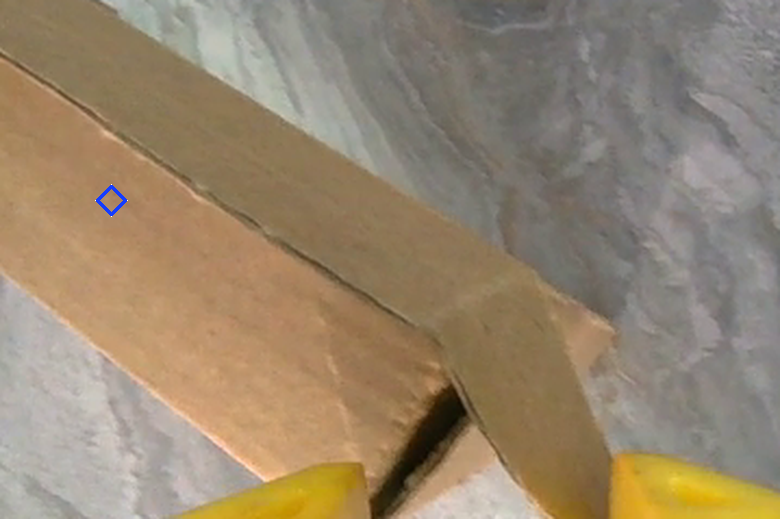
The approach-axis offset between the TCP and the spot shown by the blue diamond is 2.5 centimetres.
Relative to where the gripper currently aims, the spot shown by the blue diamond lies 4.7 centimetres left and 2.4 centimetres up.
